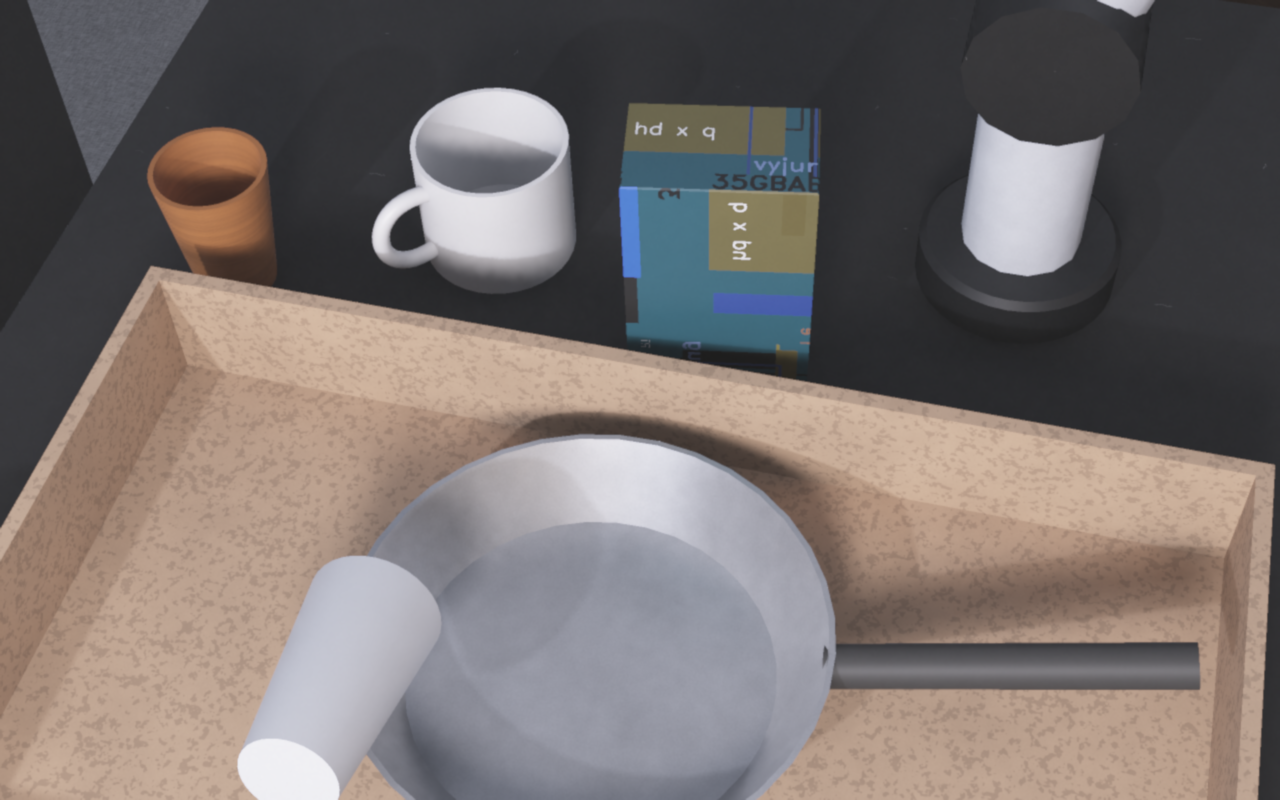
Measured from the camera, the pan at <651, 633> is 94cm away.
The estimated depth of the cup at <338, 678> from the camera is 80cm.
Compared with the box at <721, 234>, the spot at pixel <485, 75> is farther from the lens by 30cm.
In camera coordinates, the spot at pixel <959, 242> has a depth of 107cm.
